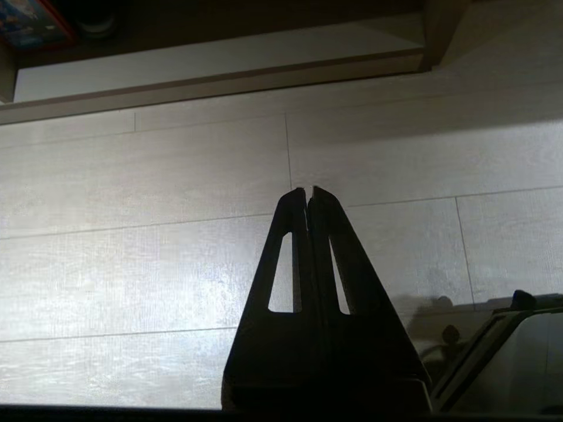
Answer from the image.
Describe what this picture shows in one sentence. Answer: A black two-fingered gripper points out over a pale plank-style floor, with a wooden furniture edge at the top and a dark-framed object at the lower right.
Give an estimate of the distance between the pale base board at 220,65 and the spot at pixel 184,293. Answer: It comes to 41.8 centimeters.
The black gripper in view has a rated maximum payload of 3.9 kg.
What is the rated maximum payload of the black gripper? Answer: The black gripper's rated maximum payload is 3.9 kg.
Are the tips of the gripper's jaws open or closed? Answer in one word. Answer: Closed
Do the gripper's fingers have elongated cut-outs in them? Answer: Yes, one in each finger.
